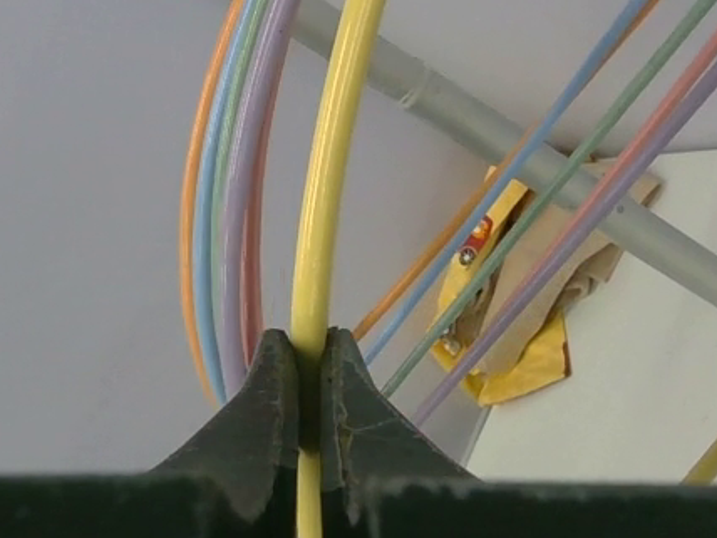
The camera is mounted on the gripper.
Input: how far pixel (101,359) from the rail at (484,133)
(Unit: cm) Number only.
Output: 49.9
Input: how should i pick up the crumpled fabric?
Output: pinch a loose fold and lift it gently, keeping clear of the rods in front of it.
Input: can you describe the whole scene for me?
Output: a dark two-fingered gripper is holding a glossy yellow rod in the foreground. curved rods in orange, blue, green, purple and pinkish red run past on both sides, and a grey pole crosses behind them. a crumpled yellow and tan piece of fabric lies in the background among plain pale surfaces.
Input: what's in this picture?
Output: a dark gripper is closed around a yellow plastic rod, with more pastel-coloured rods, a grey pole and some crumpled fabric behind it.
